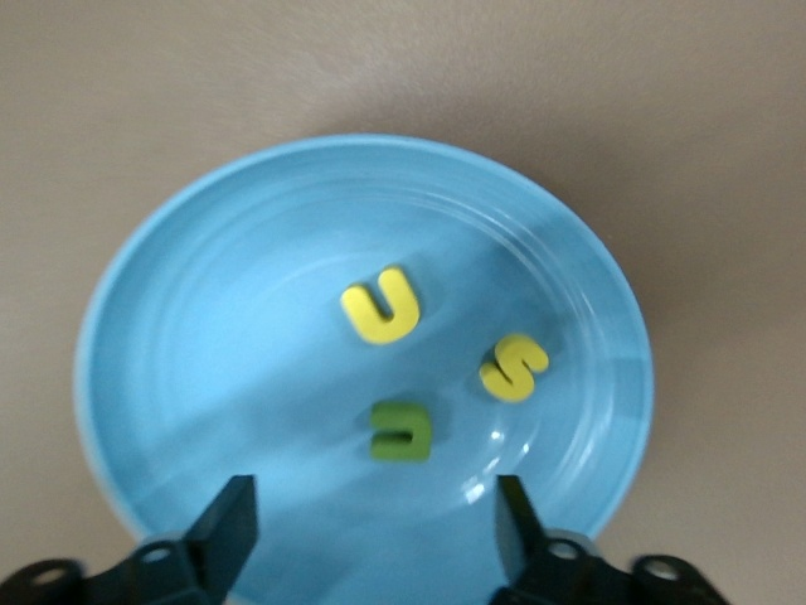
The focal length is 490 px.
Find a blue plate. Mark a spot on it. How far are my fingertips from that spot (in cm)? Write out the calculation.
Where the fingertips would meet: at (376, 492), depth ≈ 16.4 cm
Blue plate: at (190, 316), depth ≈ 16.9 cm
Ahead = object depth − fingertip depth = 16.9 − 16.4 = 0.5 cm
Right of the fingertips ≈ -6.5 cm
Down from the fingertips ≈ -5.9 cm
Distance = √(ahead² + right² + down²) = √(0.5² + (-6.5)² + (-5.9)²) = 8.8 cm
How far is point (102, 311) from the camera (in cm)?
15.5
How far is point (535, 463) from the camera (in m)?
0.194
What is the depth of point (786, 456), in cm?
20.9
